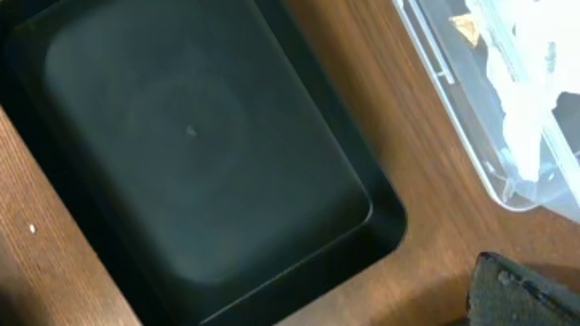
Query: Which way should the gripper drift, right or left, to bump into the paper at <553, 8>?
Result: Right.
Query: For someone looking through this camera's viewfinder, is the paper at <553, 8> on their right or left?
Result: Right.
